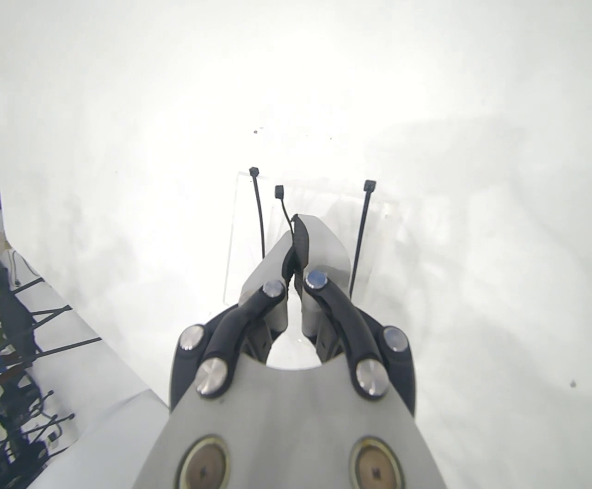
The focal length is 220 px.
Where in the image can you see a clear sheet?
(243, 230)

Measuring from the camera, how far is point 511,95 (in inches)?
3.94

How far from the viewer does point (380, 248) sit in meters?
0.14

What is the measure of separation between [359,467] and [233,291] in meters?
0.17

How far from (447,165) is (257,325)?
128mm

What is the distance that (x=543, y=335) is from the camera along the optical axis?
0.367 ft

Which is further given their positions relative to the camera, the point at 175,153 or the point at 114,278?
the point at 114,278

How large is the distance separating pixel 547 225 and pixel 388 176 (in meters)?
0.08

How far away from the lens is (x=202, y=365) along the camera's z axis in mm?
57

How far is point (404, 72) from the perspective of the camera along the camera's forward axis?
0.12 metres

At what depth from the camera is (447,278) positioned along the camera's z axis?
126mm

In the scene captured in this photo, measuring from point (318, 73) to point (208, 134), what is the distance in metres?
0.10

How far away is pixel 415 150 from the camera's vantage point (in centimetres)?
12.1

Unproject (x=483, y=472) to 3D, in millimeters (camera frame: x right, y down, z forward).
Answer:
(117, 153, 132)

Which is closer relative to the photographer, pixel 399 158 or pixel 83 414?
pixel 399 158

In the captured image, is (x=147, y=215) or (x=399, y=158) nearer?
(x=399, y=158)

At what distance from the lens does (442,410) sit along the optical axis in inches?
5.42

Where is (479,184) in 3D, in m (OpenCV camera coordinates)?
(0.096, -0.027, 0.112)
